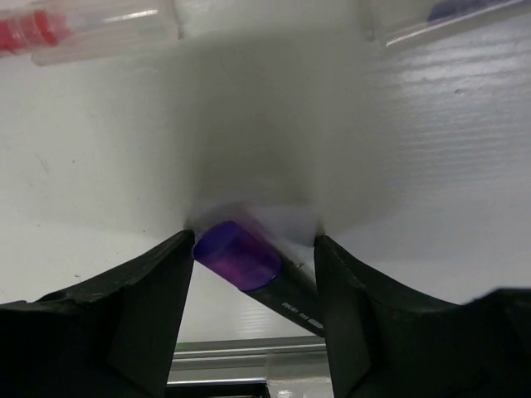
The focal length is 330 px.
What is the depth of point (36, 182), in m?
0.129
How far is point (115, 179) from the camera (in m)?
0.128
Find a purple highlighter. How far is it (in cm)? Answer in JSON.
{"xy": [229, 250], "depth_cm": 13.0}
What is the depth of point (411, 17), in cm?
8.6
